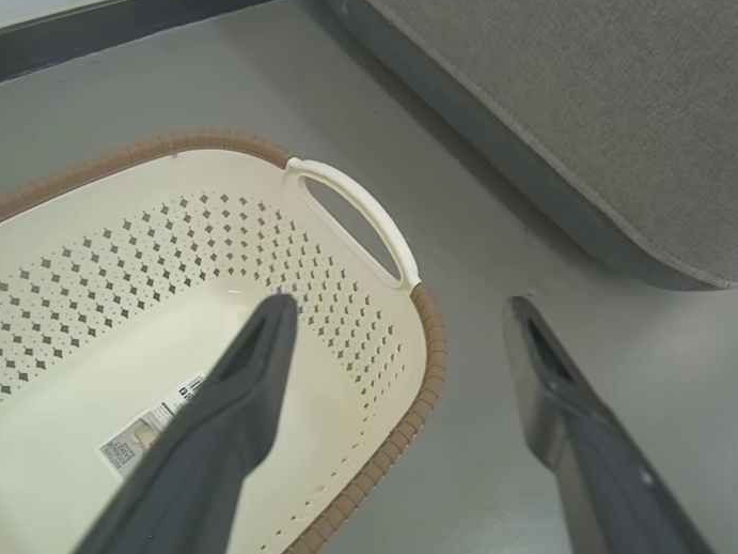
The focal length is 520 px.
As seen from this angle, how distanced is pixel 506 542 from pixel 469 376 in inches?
5.34

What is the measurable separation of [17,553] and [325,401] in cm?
21.7

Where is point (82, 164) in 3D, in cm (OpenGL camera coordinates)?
(-15.9, 6.3, -29.4)

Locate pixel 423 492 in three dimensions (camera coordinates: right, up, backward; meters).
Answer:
(0.043, -0.168, -0.398)

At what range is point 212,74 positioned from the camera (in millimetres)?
561

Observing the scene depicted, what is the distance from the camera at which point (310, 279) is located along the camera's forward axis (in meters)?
0.388

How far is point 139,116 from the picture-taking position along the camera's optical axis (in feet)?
1.686

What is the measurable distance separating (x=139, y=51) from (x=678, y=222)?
1.774 feet

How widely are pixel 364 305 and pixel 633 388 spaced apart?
0.305m

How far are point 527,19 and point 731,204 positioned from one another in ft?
0.658

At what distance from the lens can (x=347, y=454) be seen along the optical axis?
375 mm

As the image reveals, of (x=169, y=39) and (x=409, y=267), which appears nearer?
(x=409, y=267)

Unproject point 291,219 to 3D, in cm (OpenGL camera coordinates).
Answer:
(-5.3, 3.9, -36.4)

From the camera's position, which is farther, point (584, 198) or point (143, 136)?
point (143, 136)

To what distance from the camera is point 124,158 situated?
0.306 metres

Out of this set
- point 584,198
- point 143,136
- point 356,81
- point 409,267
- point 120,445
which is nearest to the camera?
point 409,267

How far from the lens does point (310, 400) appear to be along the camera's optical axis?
0.405 meters

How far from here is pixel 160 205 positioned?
0.348 meters

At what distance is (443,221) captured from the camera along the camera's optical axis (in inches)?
20.94

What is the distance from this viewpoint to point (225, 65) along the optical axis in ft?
1.874

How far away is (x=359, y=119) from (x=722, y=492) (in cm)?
51.5

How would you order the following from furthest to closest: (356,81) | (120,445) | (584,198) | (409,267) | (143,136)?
(356,81) > (143,136) > (584,198) > (120,445) > (409,267)

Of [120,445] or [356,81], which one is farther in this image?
[356,81]
